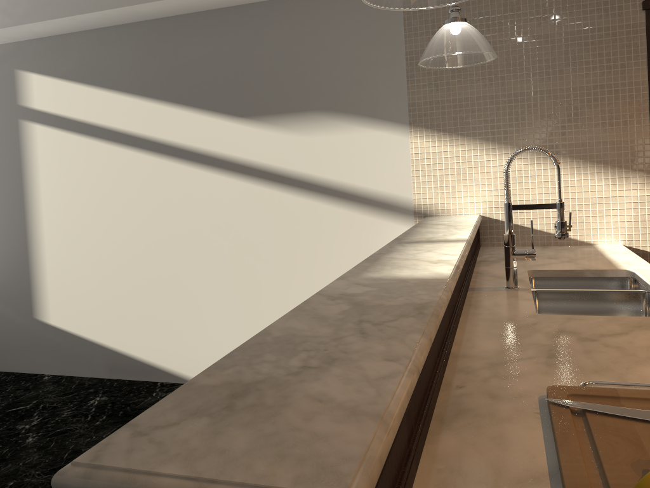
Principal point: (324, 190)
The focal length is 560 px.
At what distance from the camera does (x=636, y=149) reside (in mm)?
2937

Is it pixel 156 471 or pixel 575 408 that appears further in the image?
pixel 575 408

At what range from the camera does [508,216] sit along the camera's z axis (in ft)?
6.84

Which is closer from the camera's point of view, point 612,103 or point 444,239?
point 444,239

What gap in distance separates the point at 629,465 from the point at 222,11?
3403 mm

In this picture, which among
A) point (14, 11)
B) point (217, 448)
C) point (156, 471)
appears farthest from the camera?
point (14, 11)

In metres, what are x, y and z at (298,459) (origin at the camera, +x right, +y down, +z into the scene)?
(-0.03, 0.27, 0.57)

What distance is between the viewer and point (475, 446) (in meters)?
0.94

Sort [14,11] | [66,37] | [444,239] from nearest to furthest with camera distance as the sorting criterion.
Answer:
[444,239]
[14,11]
[66,37]

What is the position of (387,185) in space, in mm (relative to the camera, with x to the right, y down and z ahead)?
(374, -31, 3352)

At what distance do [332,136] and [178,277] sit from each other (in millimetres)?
1444

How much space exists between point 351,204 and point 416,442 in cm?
256

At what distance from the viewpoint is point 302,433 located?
62 cm

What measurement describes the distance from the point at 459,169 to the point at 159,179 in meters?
2.00

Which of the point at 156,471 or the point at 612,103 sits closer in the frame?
the point at 156,471

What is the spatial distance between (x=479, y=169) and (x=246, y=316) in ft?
5.76

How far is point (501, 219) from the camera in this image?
316cm

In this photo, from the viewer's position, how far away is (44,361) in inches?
166

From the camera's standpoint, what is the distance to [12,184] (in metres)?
4.22

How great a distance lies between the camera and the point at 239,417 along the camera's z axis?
67 centimetres

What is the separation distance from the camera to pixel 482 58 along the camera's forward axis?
2.38m

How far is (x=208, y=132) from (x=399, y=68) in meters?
1.32

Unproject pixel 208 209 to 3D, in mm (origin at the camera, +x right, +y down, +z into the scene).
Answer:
(-775, 122, 3727)
